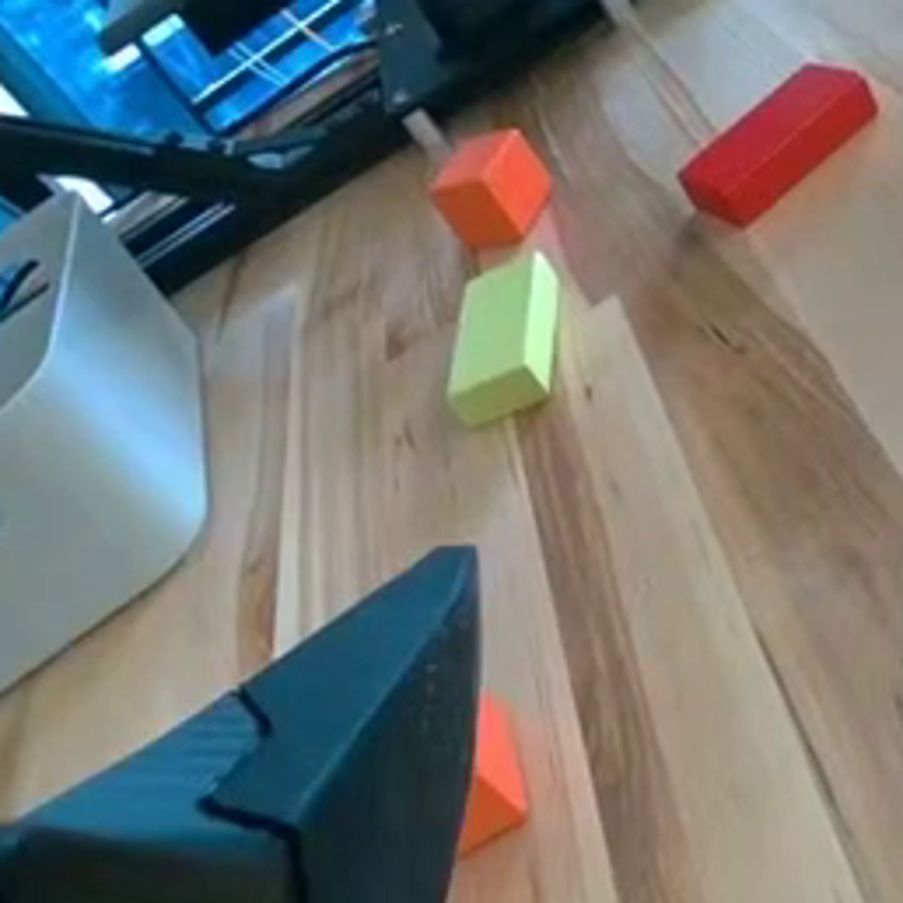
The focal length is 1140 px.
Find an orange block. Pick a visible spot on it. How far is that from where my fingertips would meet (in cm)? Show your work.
Where the fingertips would meet: pixel (706, 589), depth ~ 10.9 cm
Orange block: pixel (488, 194), depth ~ 40.3 cm
Forward = object depth - fingertip depth = 40.3 - 10.9 = 29.4 cm
Right of the fingertips ~ -4.8 cm
Down from the fingertips ~ -8.9 cm
Total distance = sqrt(forward**2 + right**2 + down**2) = sqrt(29.4**2 + (-4.8)**2 + (-8.9)**2) = 31.1 cm
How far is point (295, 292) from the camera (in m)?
0.492
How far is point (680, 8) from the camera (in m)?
0.493
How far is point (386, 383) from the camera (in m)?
0.394
